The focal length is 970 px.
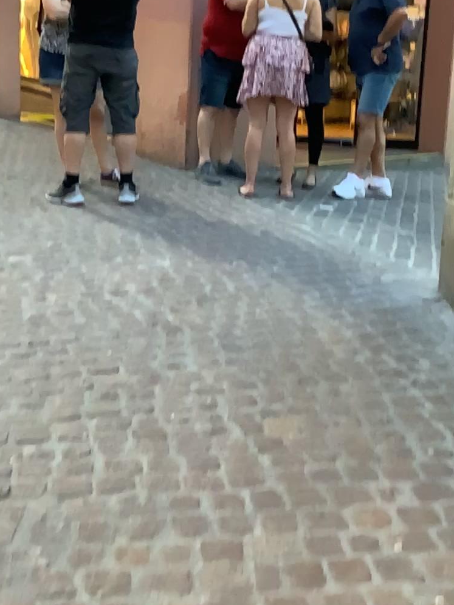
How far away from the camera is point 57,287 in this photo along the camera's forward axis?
408 centimetres

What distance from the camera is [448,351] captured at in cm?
362

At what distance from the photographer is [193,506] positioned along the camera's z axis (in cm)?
242

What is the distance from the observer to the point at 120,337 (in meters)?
3.55

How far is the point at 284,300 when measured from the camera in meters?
4.08

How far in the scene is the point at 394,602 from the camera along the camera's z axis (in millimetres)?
2082

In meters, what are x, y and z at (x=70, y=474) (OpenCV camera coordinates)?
(-0.40, 0.44, 2.54)

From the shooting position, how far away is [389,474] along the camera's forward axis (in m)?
2.64

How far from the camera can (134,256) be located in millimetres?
4607

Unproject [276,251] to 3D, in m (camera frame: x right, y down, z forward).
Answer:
(0.24, -0.26, 4.83)

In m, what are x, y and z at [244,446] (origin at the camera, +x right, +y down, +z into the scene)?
(0.05, 0.40, 2.75)

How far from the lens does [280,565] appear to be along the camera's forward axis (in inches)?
86.2
